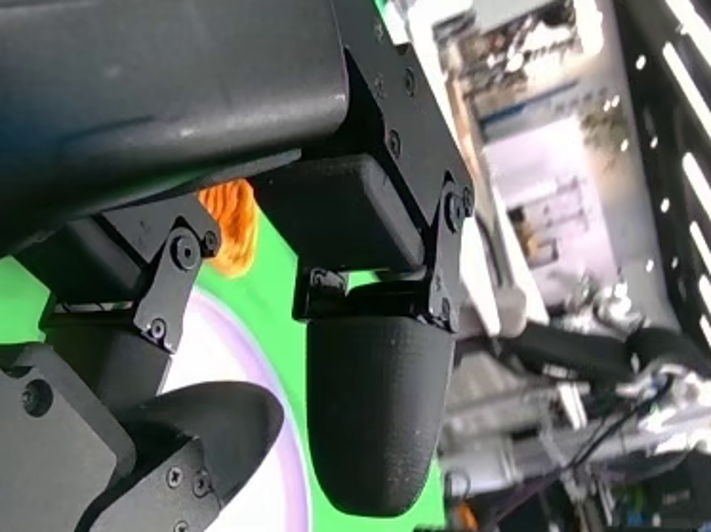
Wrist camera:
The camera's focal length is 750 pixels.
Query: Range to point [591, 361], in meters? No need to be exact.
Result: 2.0 m.
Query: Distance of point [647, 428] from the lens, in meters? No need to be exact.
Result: 2.6 m.
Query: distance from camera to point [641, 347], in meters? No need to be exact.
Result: 2.1 m.
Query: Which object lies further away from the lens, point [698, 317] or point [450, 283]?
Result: Point [698, 317].
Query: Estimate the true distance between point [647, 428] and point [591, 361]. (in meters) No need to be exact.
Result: 0.8 m.
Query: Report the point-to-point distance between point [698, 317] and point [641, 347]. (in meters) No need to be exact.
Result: 3.9 m.
